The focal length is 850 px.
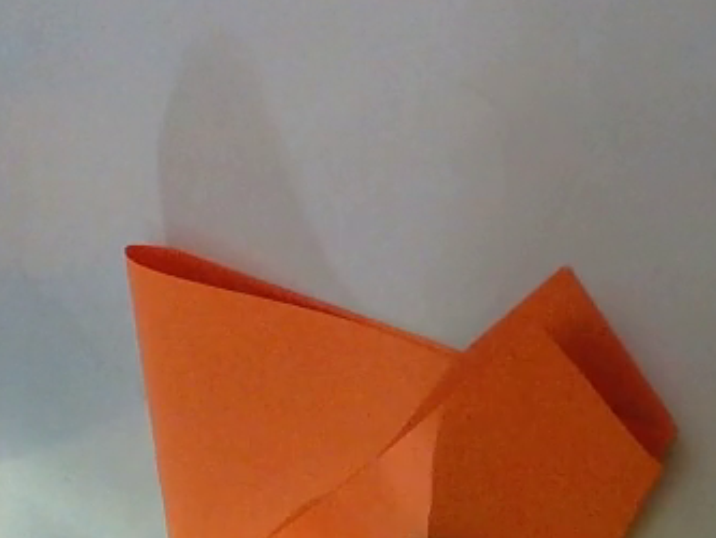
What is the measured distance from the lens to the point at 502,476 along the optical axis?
7.8 centimetres

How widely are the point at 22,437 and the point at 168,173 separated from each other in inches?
4.27

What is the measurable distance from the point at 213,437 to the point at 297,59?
55 millimetres

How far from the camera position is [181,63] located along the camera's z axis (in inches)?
4.14

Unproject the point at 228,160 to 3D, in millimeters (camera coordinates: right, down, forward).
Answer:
(-15, -13, 103)

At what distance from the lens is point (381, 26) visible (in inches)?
3.08

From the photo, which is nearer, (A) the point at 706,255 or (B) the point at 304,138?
(A) the point at 706,255

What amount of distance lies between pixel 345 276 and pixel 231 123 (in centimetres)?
2.4

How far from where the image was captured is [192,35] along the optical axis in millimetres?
102

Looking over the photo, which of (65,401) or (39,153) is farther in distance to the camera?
(65,401)

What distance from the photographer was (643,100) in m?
0.060

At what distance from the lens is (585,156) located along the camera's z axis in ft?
0.214

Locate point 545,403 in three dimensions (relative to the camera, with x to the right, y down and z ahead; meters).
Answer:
(0.016, 0.012, 0.072)

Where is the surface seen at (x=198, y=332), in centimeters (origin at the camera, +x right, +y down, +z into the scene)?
(-2.1, 0.8, 11.2)

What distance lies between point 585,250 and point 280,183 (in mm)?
40

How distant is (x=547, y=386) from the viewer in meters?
0.072

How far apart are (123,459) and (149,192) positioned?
57 mm

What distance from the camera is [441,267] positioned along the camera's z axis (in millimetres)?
80

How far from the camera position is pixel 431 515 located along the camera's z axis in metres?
0.087

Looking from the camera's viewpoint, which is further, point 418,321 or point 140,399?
point 140,399

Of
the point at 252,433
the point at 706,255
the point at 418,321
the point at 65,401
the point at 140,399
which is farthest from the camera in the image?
the point at 65,401

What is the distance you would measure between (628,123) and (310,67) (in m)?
0.037

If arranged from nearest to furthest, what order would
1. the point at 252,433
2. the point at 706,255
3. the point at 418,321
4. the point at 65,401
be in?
the point at 706,255
the point at 418,321
the point at 252,433
the point at 65,401
